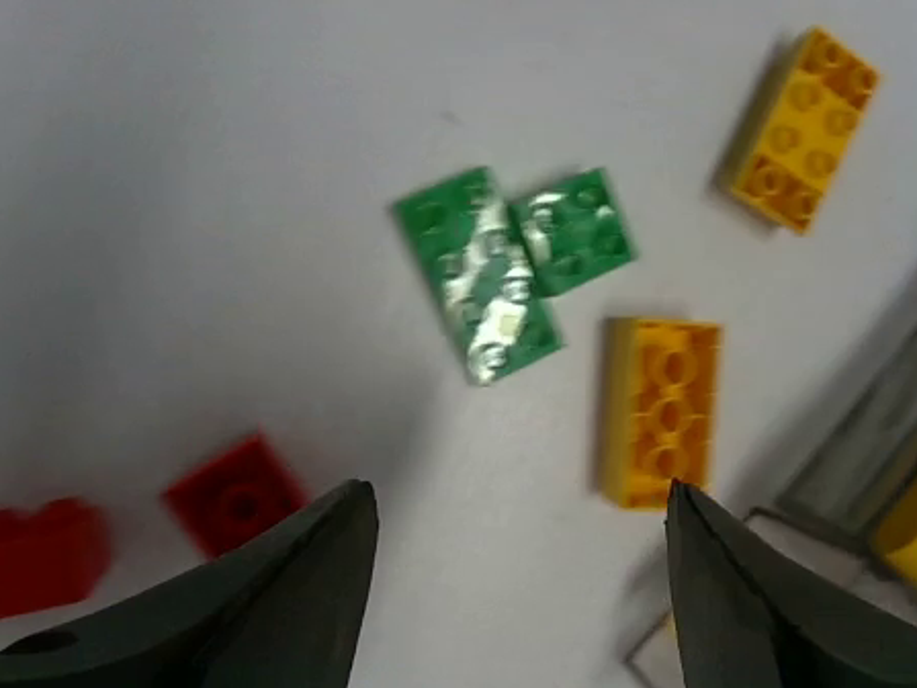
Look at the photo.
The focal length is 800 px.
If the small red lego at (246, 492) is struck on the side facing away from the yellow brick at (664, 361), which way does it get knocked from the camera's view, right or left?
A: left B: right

B

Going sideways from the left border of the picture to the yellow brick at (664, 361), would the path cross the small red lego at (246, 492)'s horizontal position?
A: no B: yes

B

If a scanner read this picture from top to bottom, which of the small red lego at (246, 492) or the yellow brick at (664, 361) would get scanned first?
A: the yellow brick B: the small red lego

A

